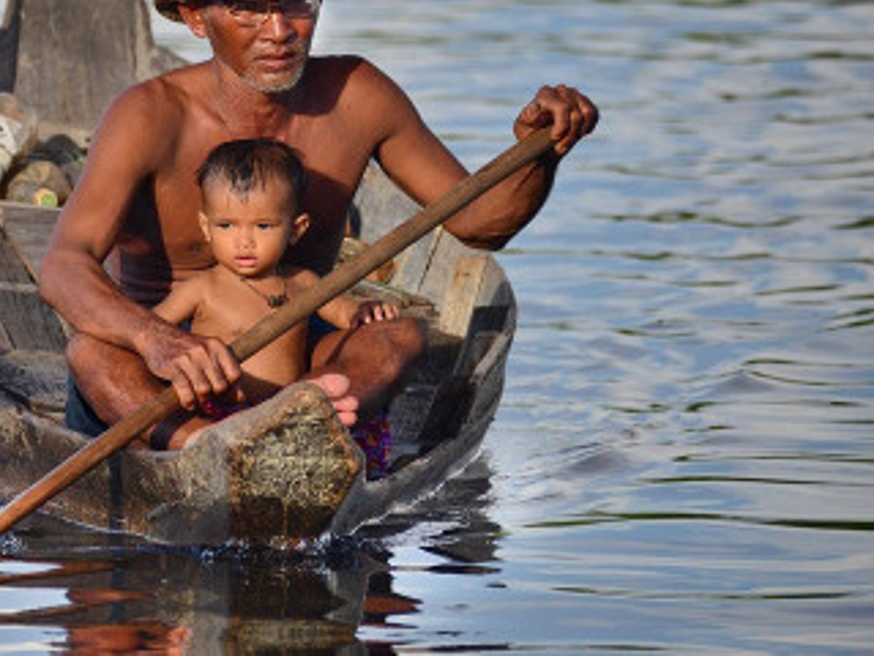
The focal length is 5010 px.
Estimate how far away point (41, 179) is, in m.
17.00
